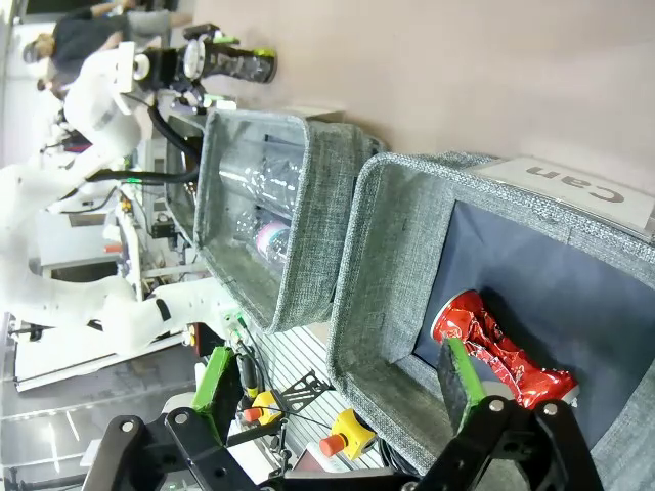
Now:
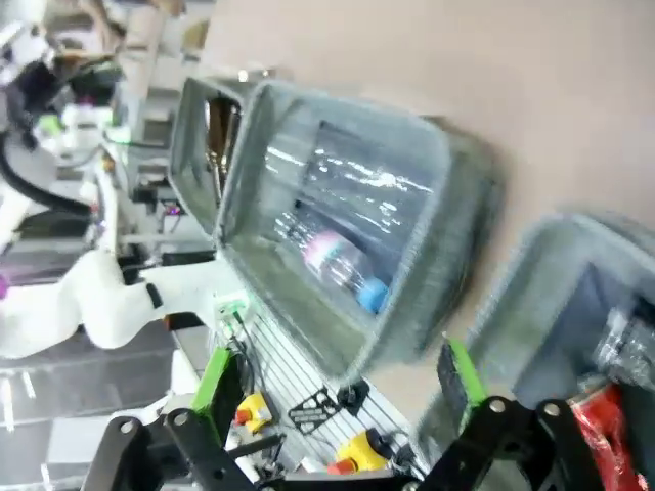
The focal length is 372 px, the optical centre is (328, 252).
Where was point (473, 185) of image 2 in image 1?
[347, 157]
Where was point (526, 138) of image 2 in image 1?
[399, 111]
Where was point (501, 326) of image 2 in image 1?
[398, 271]
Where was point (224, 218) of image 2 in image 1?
[199, 226]
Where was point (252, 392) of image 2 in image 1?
[261, 390]
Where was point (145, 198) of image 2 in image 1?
[165, 233]
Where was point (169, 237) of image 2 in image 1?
[191, 268]
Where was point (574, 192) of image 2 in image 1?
[440, 145]
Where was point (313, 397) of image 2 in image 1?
[303, 379]
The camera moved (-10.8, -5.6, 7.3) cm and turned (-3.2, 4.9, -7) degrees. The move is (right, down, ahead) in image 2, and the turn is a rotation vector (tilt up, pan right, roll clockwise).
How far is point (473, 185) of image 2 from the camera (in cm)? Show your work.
In image 1: (347, 157)
Lens distortion: too large to triangulate
Estimated depth ≈ 26.0 cm
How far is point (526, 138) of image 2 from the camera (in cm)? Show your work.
In image 1: (399, 111)
Lens distortion: too large to triangulate
Estimated depth ≈ 27.1 cm
